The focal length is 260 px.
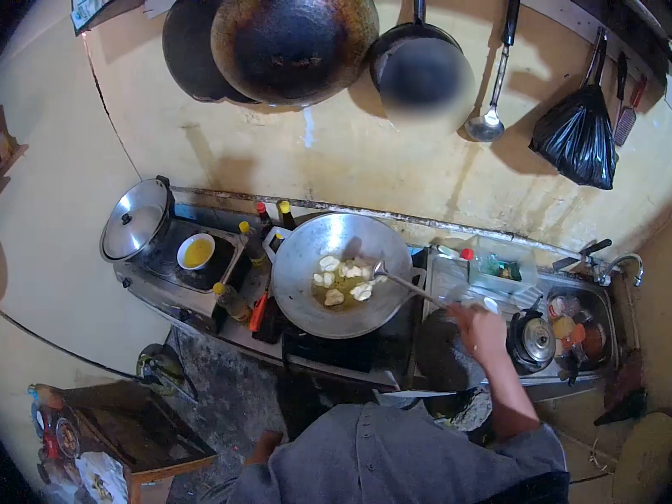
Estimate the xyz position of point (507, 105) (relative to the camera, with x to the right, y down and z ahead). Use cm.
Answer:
(35.6, -30.8, 39.1)

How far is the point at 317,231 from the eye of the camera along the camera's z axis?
828 millimetres

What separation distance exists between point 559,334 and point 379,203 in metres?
0.849

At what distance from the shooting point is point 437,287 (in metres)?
0.773

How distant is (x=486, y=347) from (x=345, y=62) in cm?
56.0

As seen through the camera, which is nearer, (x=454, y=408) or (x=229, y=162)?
(x=229, y=162)

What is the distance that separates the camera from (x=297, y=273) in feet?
2.511

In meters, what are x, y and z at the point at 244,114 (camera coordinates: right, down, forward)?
(-0.262, -0.381, 0.622)

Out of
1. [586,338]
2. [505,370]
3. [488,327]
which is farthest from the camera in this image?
[586,338]

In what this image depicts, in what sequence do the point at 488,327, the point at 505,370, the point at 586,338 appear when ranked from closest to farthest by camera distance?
the point at 505,370, the point at 488,327, the point at 586,338

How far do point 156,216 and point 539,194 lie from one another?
4.387 ft

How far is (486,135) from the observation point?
0.478 metres

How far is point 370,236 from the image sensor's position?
0.801 m

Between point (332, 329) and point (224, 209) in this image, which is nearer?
point (332, 329)

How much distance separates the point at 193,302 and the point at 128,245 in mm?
407

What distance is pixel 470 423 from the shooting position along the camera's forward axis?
2.810 feet

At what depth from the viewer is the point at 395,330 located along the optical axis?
77.0 centimetres

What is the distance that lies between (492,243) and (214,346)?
1.584 metres

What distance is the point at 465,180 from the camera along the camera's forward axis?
625 millimetres

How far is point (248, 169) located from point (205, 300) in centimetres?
46.6

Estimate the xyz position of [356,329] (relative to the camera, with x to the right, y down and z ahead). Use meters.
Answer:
(0.056, 0.213, 0.694)

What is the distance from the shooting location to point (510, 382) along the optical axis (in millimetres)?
312
